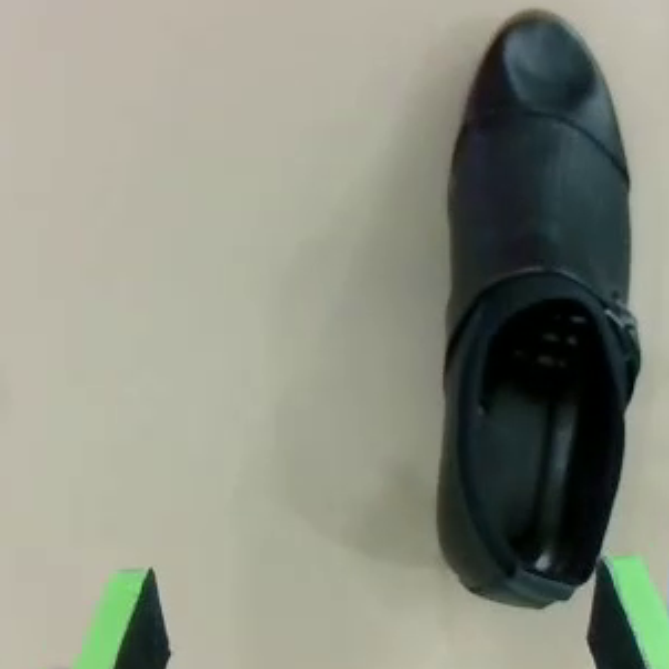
Prompt: What's the minimum gripper opening that fits around the shoe at (543, 368) in centimetres?
Response: About 7.4 centimetres, judging by the image.

Prompt: I want to know how far the shoe at (543, 368) is from the camera. (in centimetres)
Response: It's roughly 32.1 centimetres from the lens.

